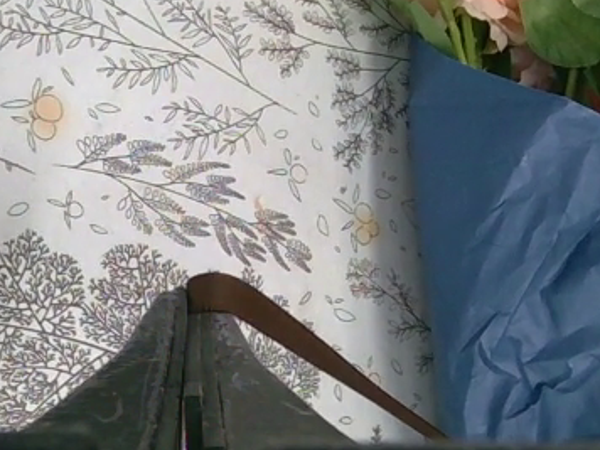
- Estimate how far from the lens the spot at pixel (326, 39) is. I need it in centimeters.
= 31.8
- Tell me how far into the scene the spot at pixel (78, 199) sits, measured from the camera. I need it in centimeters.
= 24.7
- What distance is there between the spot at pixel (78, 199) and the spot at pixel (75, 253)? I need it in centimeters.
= 1.9
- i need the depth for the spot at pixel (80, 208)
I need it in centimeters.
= 24.7
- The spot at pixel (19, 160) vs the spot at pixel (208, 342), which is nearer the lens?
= spot at pixel (208, 342)
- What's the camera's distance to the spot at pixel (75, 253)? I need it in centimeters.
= 24.5
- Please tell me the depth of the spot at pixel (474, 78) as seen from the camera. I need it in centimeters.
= 28.6
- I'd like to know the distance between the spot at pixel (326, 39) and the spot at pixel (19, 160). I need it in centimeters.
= 14.6
